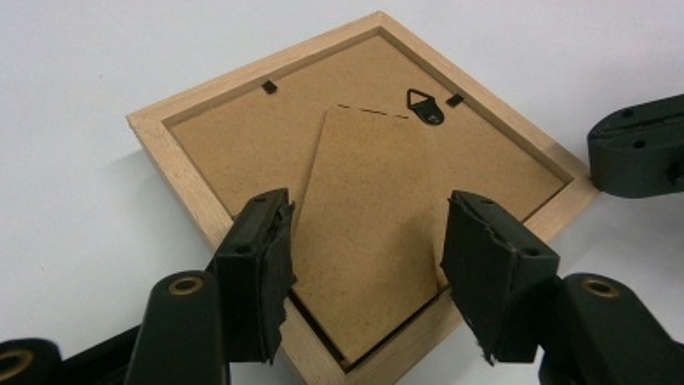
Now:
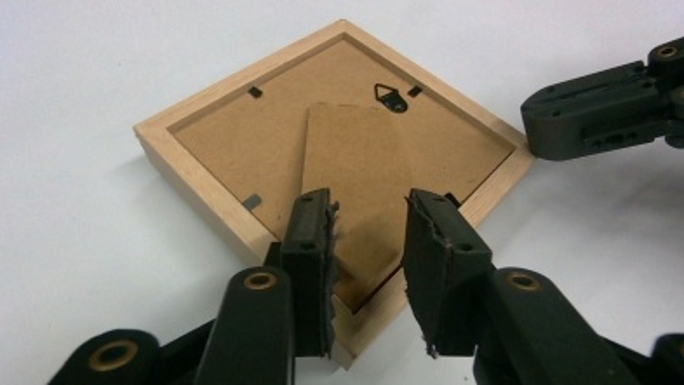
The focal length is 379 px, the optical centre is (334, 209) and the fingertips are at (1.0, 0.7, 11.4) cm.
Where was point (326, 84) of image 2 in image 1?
[351, 84]
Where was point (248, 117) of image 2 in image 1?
[256, 115]
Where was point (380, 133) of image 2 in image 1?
[406, 147]
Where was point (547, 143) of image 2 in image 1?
[618, 177]
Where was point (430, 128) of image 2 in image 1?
[468, 146]
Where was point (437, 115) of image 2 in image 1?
[479, 132]
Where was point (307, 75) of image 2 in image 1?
[331, 73]
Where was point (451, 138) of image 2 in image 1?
[492, 161]
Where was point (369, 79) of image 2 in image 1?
[403, 82]
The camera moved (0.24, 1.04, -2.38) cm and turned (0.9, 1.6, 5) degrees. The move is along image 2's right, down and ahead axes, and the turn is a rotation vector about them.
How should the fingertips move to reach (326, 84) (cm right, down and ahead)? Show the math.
In image 1: (351, 84)
Lens distortion: small
Without the rotation = (351, 84) rotated by (-0.9, -1.6, -5) degrees = (330, 90)
Shift in y = 90 - 84 = 6 px, too small to triangulate
Estimated depth: about 17.6 cm
Right of the camera = (x - centre x) * depth / focal length = (326 - 334) * 17.6 / 379 = -0.4 cm
Down from the camera = (y - centre y) * depth / focal length = (84 - 209) * 17.6 / 379 = -5.8 cm
From the fingertips = (right, down, depth) - fingertips = (-0.4, -5.8, 17.6) - (1.0, 0.7, 11.4) = (-1.4, -6.5, 6.2) cm
Between the fingers? no
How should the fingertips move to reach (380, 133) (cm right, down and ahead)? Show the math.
In image 1: (406, 147)
Lens distortion: small
Without the rotation = (406, 147) rotated by (-0.9, -1.6, -5) degrees = (390, 148)
Shift in y = 148 - 133 = 15 px
Pixels from centre = 148 - 209 = -61 px
Depth = (focal length * move down - pixels from centre * move ahead) / shift = (379 * 1.04 - (-61) * (-2.38)) / 15 = (394.16 - 145.18) / 15 = 248.98 / 15 = 16.6 cm
Right of the camera = (x - centre x) * depth / focal length = (380 - 334) * 16.6 / 379 = 2.0 cm
Down from the camera = (y - centre y) * depth / focal length = (133 - 209) * 16.6 / 379 = -3.3 cm
From the fingertips = (right, down, depth) - fingertips = (2.0, -3.3, 16.6) - (1.0, 0.7, 11.4) = (1.0, -4.0, 5.2) cm
Between the fingers? no
